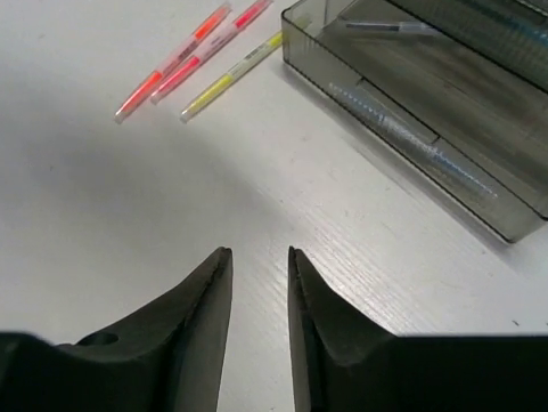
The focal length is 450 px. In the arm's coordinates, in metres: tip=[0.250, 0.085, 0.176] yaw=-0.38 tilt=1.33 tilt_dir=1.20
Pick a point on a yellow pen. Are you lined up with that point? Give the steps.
Yellow pen: pixel (261, 51)
Going straight down, the gripper lands at: (270, 340)
Offset right in the picture ~ -0.013 m
Offset up in the picture ~ 0.242 m
Picture right, in the arm's axes = (cos(yaw), sin(yaw)) = (cos(-0.38), sin(-0.38)) = (0.929, -0.371)
Picture up, in the arm's axes = (-sin(yaw), cos(yaw)) = (0.371, 0.929)
Move = offset right * picture right + offset up * picture up = -0.013 * (0.929, -0.371) + 0.242 * (0.371, 0.929) = (0.078, 0.230) m
Target = tip + move = (0.250, 0.085) + (0.078, 0.230) = (0.328, 0.315) m
Distance to move = sqrt(0.078**2 + 0.230**2) = 0.243 m
Lined up (within 0.02 m)? 0.243 >= 0.02, so no
